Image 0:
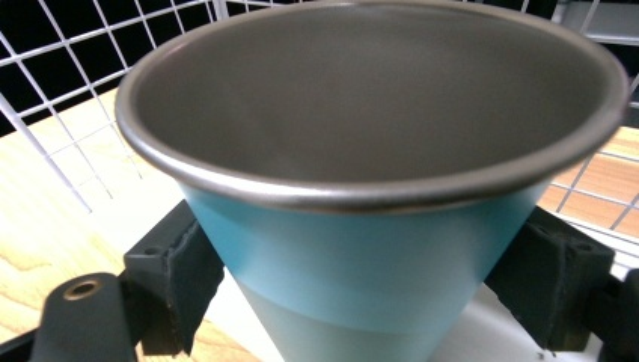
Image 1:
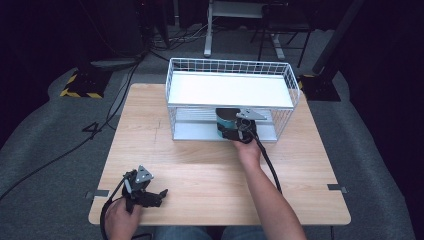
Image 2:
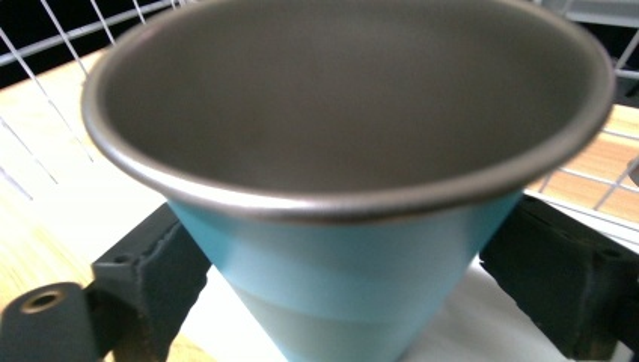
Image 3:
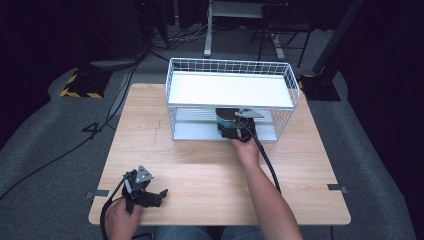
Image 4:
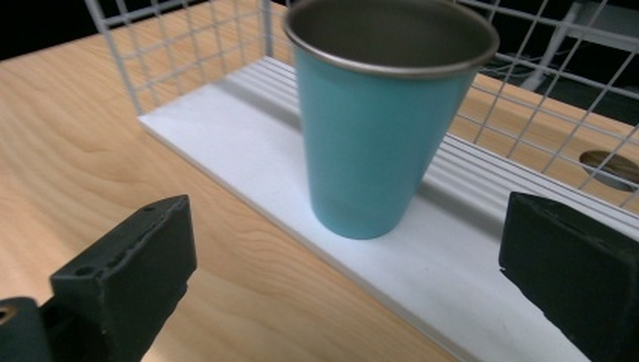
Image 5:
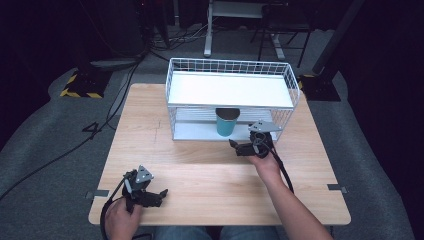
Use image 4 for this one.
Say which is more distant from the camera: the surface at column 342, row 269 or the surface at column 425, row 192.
The surface at column 425, row 192, I'd say.
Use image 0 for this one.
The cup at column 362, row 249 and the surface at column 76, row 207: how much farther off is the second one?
Roughly 21.3cm farther from the camera.
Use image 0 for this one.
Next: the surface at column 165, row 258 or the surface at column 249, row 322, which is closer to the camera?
The surface at column 165, row 258, I think.
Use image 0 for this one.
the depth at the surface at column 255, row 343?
Estimated at 15.6cm.
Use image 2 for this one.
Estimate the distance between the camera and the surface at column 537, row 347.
Roughly 12.8cm from the viewpoint.
